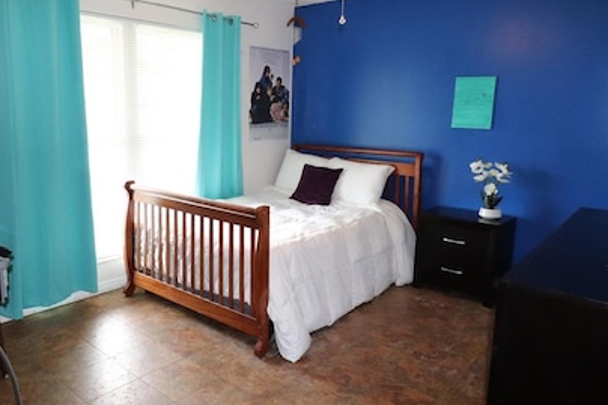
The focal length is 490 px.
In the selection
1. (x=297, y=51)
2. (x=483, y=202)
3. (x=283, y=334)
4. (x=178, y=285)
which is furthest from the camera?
(x=297, y=51)

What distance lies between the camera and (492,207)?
141 inches

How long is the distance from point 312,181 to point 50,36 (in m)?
2.18

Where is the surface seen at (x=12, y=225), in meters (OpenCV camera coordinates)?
(-1.73, 0.13, 2.69)

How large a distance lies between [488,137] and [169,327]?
264cm

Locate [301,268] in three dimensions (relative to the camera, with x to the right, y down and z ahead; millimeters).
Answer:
(-23, 380, 2807)

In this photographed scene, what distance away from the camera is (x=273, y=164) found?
4633 millimetres

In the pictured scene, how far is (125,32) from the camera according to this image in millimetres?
3253

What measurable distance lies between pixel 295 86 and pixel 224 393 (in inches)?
124

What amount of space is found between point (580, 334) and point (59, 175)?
274cm

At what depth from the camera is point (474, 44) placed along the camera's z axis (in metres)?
3.73

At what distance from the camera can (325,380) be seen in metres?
2.45

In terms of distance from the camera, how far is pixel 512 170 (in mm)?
3683

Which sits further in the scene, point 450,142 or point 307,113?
point 307,113

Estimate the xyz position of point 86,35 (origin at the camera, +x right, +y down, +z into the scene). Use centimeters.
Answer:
(-145, -111, 307)

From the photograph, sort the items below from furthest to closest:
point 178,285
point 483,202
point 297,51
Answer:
point 297,51
point 483,202
point 178,285

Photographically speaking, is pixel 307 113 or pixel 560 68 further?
pixel 307 113

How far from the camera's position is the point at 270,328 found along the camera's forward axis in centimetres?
269

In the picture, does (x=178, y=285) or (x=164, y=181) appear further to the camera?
(x=164, y=181)

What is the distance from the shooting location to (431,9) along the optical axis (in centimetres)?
387

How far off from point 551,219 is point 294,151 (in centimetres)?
211

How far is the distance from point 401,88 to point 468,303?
1752 millimetres

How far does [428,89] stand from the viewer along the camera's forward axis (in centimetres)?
396
